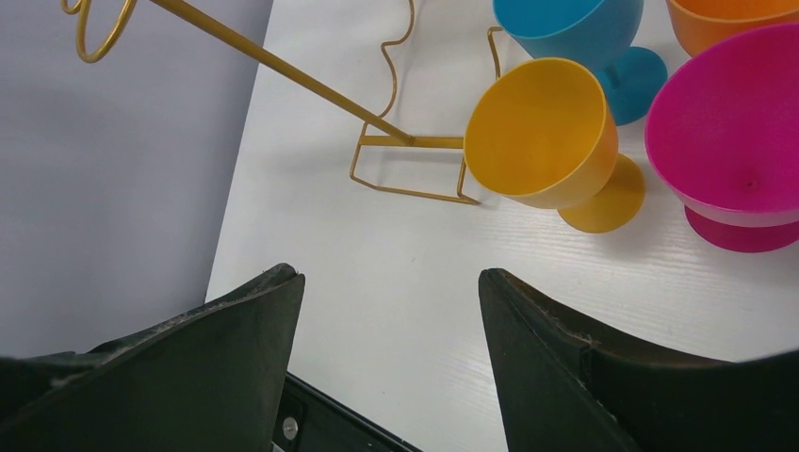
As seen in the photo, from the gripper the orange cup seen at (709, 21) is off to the right.
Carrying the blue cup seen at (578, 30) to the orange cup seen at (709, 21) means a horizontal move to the right in the frame.
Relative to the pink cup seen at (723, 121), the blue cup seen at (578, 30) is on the left in the image.
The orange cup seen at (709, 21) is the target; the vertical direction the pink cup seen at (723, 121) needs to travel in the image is up.
